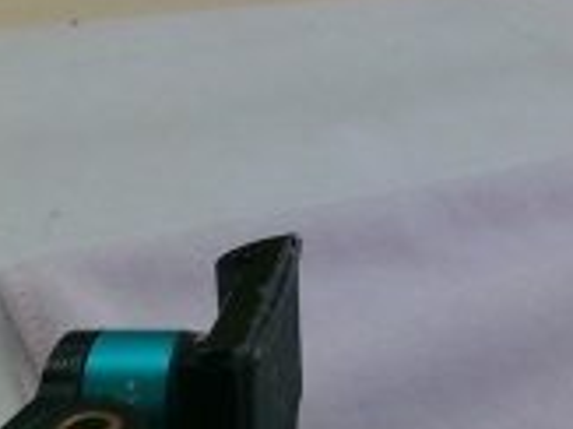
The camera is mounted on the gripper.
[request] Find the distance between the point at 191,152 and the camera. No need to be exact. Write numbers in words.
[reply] Two hundred forty-seven millimetres
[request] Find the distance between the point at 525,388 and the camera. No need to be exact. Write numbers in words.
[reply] Two hundred millimetres
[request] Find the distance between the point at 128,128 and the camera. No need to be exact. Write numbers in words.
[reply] Two hundred fifty millimetres
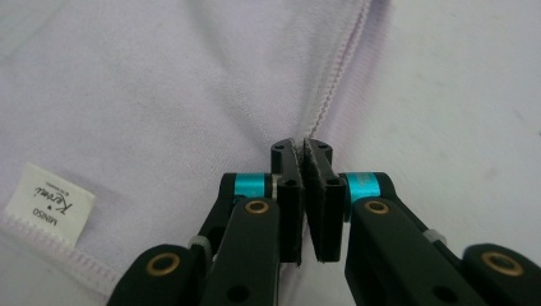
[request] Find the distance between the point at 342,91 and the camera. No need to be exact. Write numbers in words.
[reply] One hundred sixty-one millimetres
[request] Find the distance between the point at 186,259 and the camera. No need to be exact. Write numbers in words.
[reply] Fifty-seven millimetres
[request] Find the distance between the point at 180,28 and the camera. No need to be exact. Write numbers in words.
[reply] One hundred eighty-two millimetres
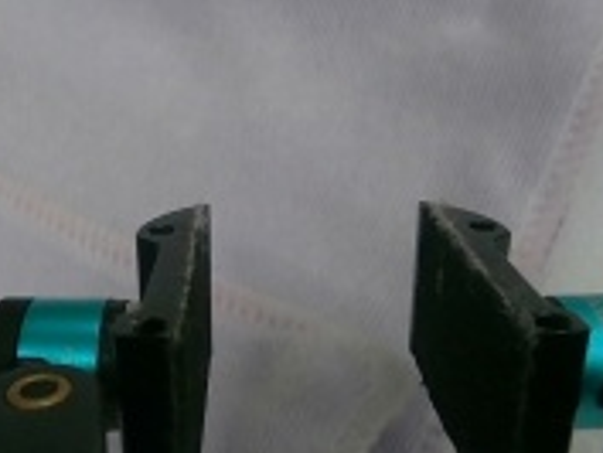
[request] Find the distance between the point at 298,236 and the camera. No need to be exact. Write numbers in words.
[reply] One hundred twenty-seven millimetres
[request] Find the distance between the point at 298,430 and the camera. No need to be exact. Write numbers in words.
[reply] One hundred six millimetres
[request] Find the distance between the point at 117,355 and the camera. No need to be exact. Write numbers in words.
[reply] Seventy millimetres
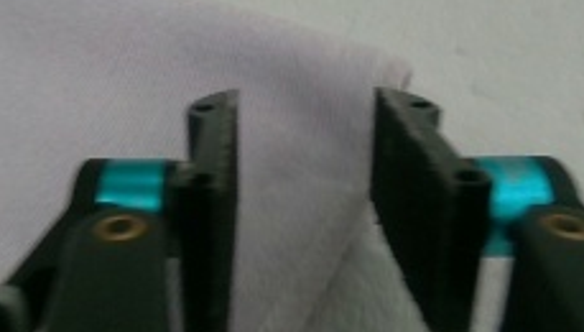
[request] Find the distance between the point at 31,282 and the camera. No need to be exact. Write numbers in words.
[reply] Sixty-five millimetres
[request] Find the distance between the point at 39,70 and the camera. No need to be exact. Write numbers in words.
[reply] One hundred thirty-four millimetres
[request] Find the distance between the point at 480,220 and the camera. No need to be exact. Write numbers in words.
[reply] Seventy-two millimetres
